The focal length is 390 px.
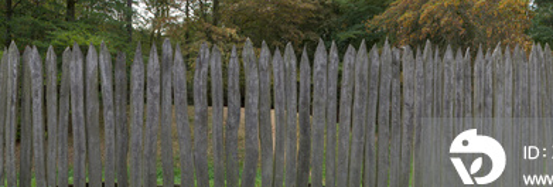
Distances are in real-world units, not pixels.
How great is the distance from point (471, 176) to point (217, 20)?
940 cm

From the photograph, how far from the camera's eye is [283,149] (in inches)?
155

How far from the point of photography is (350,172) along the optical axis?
410cm

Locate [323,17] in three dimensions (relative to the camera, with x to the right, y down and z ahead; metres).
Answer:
(1.75, -3.13, 17.13)

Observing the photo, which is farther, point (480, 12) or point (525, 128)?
point (480, 12)

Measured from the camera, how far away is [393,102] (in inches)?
164

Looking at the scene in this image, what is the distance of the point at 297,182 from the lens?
4001 millimetres

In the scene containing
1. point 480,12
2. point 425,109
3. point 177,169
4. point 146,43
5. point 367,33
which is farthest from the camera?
point 367,33

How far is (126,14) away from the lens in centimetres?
1080

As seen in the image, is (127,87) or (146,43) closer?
(127,87)

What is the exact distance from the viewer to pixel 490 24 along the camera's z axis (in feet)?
36.1

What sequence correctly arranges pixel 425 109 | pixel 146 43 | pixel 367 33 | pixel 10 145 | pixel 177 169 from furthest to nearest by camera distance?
pixel 367 33
pixel 146 43
pixel 177 169
pixel 425 109
pixel 10 145

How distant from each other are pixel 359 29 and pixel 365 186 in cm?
1293

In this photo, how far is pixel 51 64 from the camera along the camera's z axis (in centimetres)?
350

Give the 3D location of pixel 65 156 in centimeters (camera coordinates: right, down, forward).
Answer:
(-213, 63, 357)

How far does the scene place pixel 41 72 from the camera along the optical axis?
349cm

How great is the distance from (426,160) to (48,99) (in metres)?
3.85

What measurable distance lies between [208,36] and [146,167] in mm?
8315

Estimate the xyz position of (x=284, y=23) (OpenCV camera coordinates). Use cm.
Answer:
(17, -248, 1435)

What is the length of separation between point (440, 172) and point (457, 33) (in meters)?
8.21

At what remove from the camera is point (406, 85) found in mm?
4233

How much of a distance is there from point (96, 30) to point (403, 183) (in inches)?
323

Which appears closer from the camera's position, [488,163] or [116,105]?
[116,105]
